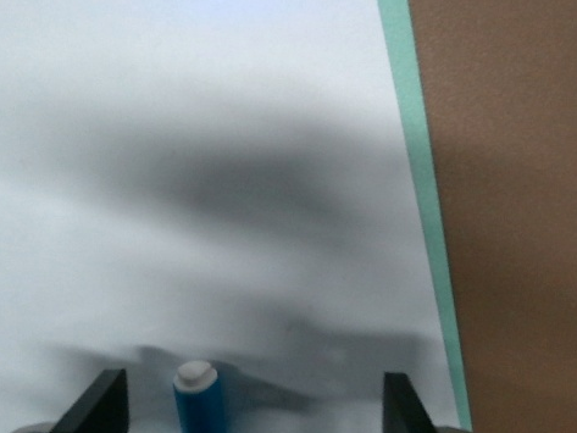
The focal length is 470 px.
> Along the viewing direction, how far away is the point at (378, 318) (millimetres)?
Estimated at 166 mm.
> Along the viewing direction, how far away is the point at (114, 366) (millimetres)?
Estimated at 169 mm.
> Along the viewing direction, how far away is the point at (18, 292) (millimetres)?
Estimated at 164 mm.
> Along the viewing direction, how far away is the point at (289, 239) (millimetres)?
Estimated at 160 mm.
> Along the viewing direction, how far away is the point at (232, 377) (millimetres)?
Estimated at 170 mm.
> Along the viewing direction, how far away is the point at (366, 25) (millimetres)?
Estimated at 146 mm.
